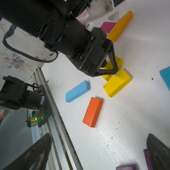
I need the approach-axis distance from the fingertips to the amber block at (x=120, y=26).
0.253 m

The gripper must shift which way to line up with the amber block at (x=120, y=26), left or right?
right

